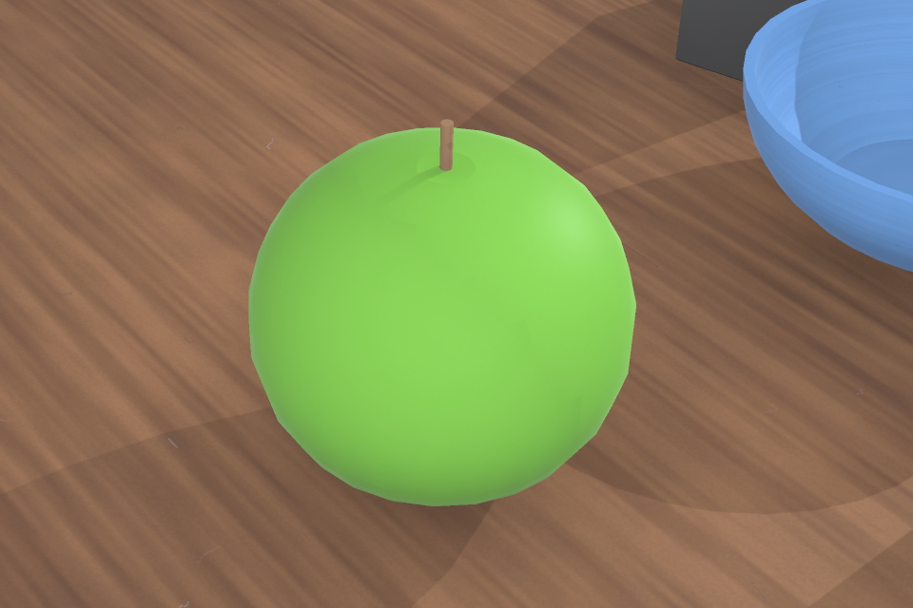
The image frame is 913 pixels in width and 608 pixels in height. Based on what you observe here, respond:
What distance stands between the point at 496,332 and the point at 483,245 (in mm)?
17

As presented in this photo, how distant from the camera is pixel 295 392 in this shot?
31.0 centimetres

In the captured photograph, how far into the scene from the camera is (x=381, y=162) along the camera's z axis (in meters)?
0.315

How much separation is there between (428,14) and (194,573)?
0.802 ft

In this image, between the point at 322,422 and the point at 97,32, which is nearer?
the point at 322,422

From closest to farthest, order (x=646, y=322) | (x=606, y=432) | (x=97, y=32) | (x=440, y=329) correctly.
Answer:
1. (x=440, y=329)
2. (x=606, y=432)
3. (x=646, y=322)
4. (x=97, y=32)

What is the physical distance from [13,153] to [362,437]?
0.188 metres

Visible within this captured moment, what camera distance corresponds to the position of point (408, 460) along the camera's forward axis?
0.306 metres

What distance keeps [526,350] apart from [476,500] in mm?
39

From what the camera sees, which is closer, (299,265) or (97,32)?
(299,265)

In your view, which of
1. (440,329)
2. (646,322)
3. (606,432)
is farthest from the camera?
(646,322)

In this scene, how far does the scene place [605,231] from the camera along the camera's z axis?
31.9 centimetres

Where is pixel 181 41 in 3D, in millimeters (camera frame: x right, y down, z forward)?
(-86, -82, 497)

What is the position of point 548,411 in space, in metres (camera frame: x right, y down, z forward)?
(0.018, 0.021, 0.305)

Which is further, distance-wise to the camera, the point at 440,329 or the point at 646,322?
the point at 646,322

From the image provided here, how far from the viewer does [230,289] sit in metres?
0.400

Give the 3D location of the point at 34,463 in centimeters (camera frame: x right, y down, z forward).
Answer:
(-9.2, 3.5, 35.0)

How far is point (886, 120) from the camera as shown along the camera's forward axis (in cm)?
45.7

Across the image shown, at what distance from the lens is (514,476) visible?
0.315 metres

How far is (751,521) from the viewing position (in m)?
0.342

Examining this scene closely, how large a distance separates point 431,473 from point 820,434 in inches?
4.09

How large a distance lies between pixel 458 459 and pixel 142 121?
19.8cm

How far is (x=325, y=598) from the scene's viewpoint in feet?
1.055
